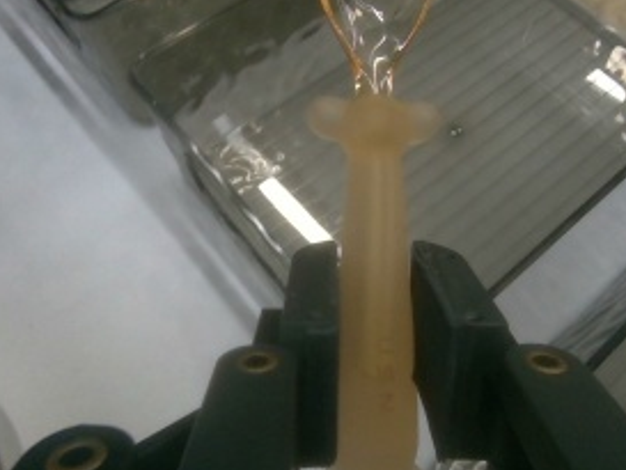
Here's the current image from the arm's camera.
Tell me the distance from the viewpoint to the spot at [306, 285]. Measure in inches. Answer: 3.2in
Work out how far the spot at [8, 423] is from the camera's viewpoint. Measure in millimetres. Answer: 217mm
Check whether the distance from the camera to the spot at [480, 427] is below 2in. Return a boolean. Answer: false
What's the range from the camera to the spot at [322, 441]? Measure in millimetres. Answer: 72mm
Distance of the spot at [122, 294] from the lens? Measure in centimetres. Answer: 23.9cm
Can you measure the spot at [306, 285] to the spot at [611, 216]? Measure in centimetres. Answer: 23.0cm
